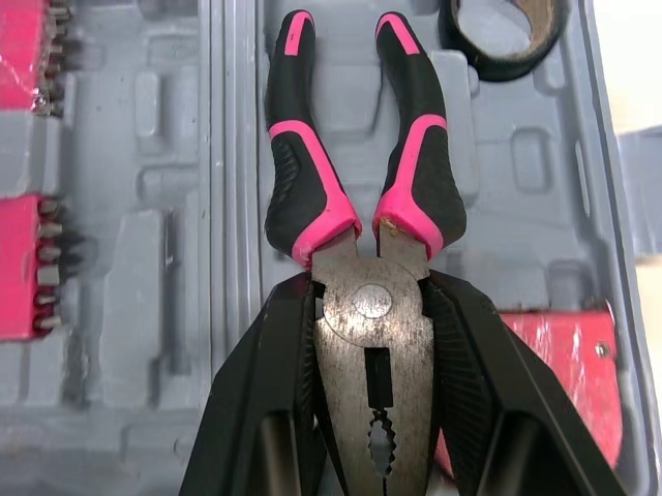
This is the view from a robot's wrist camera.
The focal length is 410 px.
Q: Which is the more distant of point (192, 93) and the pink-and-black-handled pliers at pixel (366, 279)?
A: point (192, 93)
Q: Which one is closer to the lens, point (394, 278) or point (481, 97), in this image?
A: point (394, 278)
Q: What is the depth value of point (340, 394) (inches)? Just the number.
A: 2.9
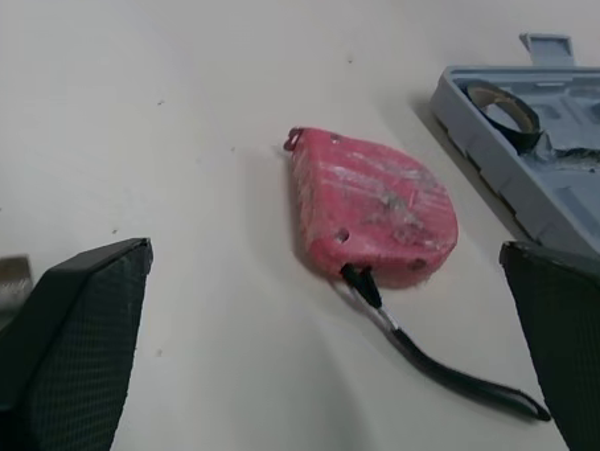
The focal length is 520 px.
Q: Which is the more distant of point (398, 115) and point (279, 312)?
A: point (398, 115)
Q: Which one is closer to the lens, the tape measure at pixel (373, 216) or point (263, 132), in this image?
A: tape measure at pixel (373, 216)
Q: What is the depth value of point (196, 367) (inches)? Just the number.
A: 5.3
